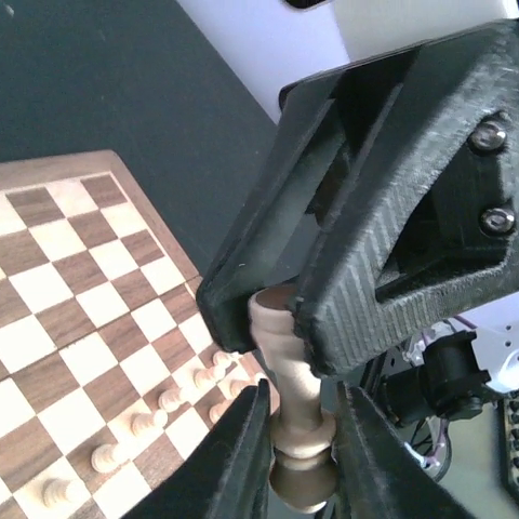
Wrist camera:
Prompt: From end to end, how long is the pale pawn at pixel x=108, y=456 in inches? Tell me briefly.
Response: 0.9 inches end to end.

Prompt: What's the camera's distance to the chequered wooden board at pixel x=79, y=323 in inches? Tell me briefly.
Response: Maybe 11.7 inches.

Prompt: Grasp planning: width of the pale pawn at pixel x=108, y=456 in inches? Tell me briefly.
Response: 0.6 inches, roughly.

